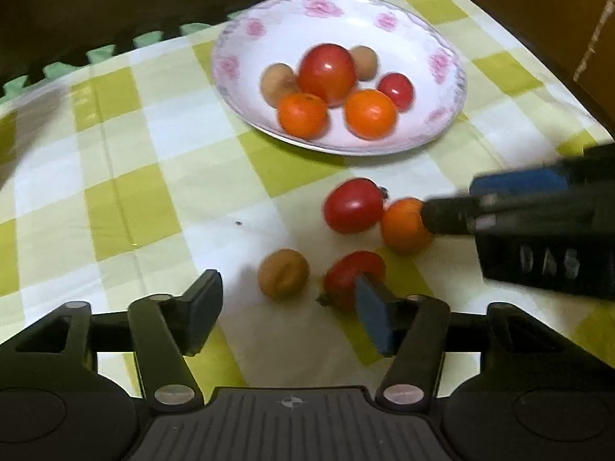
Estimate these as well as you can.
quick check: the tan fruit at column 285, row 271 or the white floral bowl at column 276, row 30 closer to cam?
Pretty sure it's the tan fruit.

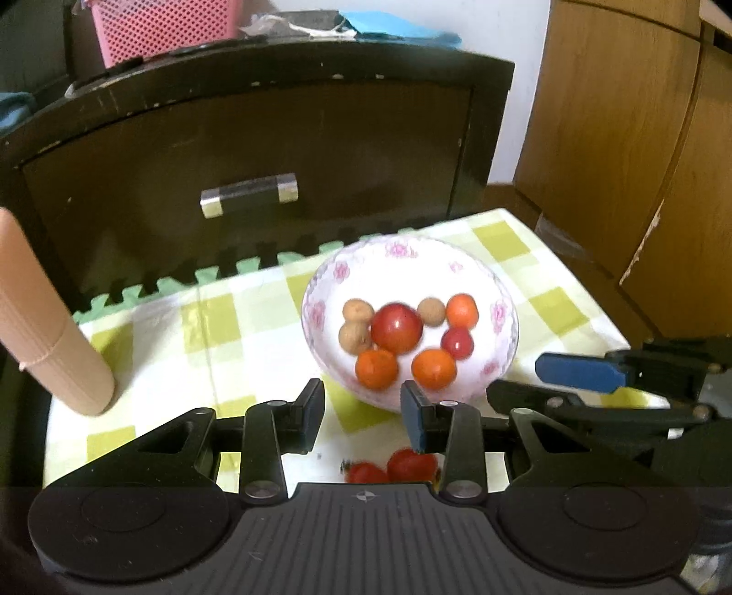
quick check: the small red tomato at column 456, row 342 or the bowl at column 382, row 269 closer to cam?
Pretty sure it's the small red tomato.

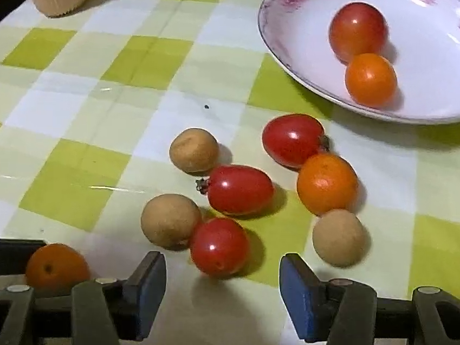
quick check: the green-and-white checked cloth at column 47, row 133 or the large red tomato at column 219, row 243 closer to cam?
Pretty sure it's the large red tomato.

